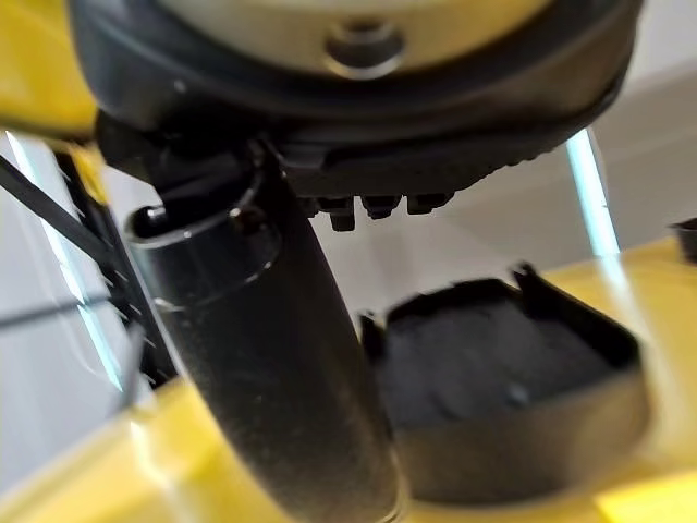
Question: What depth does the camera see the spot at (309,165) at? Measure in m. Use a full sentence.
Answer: Relative to the camera, the spot at (309,165) sits at a depth of 0.062 meters.

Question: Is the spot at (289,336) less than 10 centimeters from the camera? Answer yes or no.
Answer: yes

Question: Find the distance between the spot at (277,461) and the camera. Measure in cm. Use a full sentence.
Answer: From the viewpoint of this photo, the spot at (277,461) is 6.9 centimeters away.

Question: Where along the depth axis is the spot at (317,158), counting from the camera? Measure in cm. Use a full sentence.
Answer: The spot at (317,158) sits 6.0 centimeters from the camera.

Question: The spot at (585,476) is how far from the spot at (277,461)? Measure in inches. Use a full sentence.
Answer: The distance from the spot at (277,461) to the spot at (585,476) is 4.0 inches.

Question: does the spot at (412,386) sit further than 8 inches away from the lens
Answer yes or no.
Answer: no

